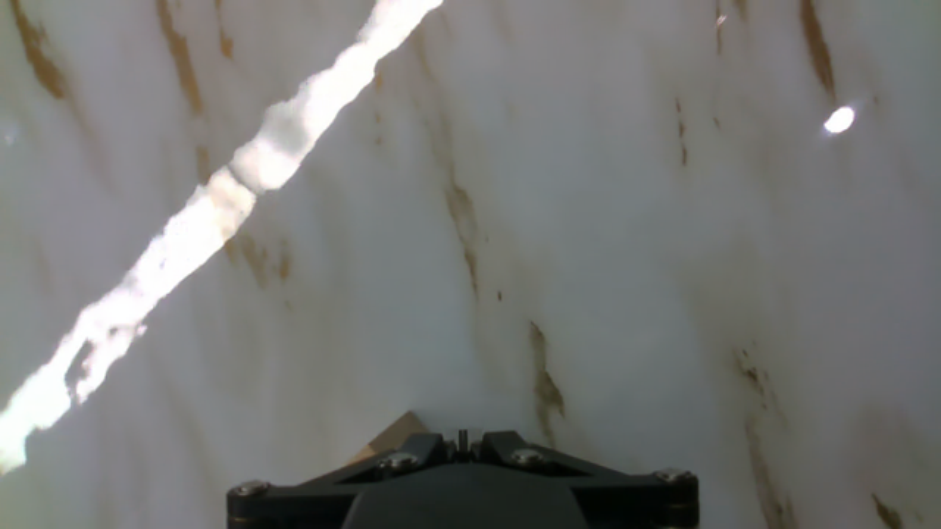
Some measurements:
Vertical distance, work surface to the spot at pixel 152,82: 0 cm
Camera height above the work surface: 28 cm
